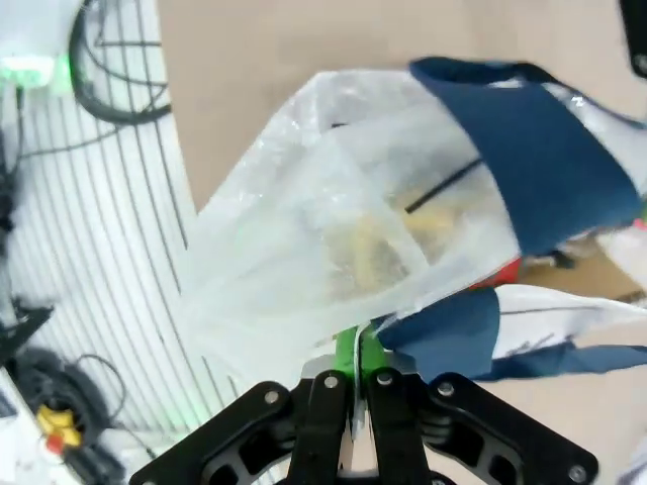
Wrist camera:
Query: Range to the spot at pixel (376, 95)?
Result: Around 270 millimeters
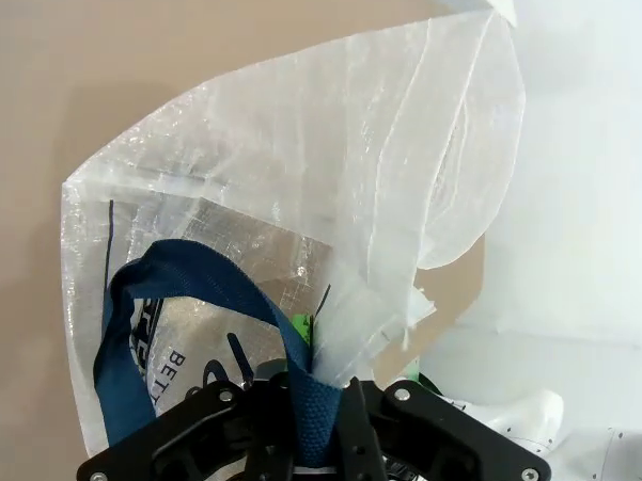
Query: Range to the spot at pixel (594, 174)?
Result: Around 781 millimeters
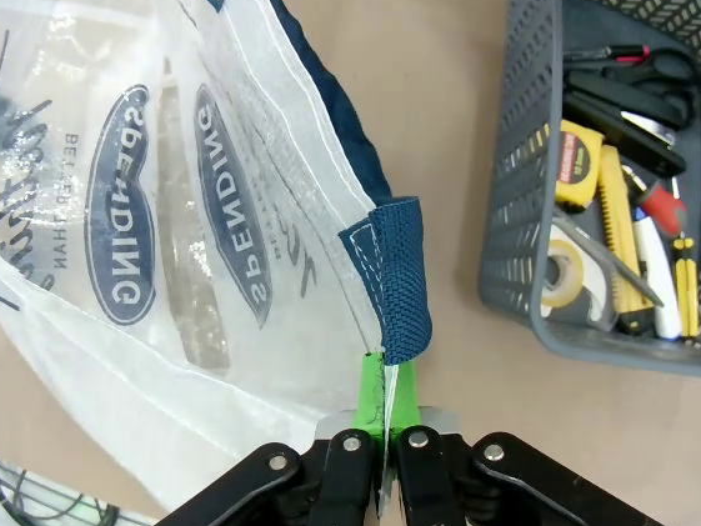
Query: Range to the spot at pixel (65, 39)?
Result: Around 309 millimeters
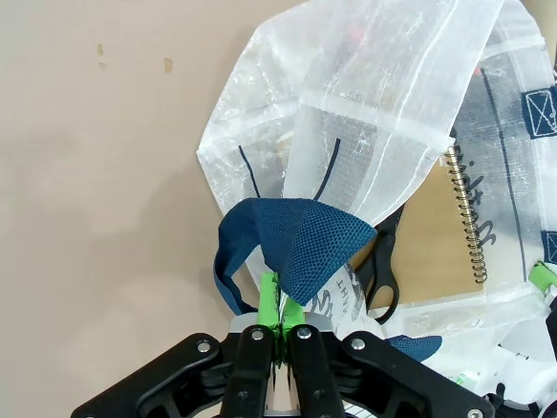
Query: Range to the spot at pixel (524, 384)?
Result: Around 538 millimeters
